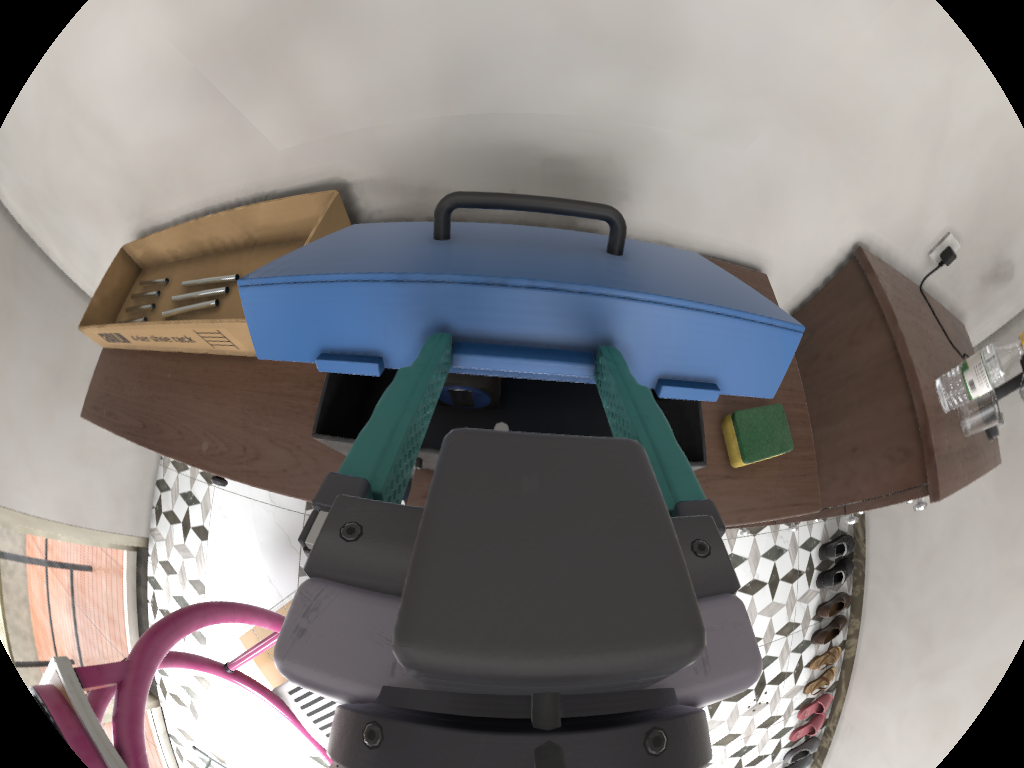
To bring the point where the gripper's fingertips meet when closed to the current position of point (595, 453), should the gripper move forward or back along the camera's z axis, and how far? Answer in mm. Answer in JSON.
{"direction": "back", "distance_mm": 120}

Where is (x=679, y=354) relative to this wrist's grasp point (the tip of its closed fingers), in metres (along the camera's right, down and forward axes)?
(0.084, -0.001, 0.001)

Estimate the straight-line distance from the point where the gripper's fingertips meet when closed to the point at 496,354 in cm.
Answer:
1.5

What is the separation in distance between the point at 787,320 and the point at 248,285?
1.032 feet

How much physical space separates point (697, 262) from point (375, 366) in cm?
25.5

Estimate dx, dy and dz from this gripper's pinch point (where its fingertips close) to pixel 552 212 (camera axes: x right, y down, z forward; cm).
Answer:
(2.0, -9.7, 3.7)

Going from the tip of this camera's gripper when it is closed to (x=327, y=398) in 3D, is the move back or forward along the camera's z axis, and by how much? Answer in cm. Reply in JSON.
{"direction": "forward", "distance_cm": 10.8}

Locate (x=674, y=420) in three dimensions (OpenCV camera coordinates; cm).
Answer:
(16.7, 3.7, 32.6)

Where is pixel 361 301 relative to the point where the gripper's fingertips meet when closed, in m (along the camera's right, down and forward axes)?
(-0.081, -0.027, -0.009)

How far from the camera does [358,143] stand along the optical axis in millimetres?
354

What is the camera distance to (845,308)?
0.421 metres

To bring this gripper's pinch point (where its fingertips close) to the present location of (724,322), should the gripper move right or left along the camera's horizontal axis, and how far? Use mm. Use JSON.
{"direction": "right", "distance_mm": 106}

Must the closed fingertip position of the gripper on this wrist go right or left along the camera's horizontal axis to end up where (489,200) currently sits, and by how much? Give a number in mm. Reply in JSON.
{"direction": "left", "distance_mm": 20}

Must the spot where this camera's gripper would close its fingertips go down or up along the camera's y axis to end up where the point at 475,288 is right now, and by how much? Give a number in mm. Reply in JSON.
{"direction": "up", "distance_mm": 29}

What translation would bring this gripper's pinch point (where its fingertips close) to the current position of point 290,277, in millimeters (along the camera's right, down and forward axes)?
(-123, -42, -18)

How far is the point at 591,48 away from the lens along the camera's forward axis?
0.769ft

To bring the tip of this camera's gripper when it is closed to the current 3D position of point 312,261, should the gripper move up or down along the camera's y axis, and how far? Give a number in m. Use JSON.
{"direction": "up", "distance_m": 0.058}

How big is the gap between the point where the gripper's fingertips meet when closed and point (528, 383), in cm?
21.4

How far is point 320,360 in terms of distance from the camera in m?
0.170

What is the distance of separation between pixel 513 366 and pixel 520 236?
5.08 inches
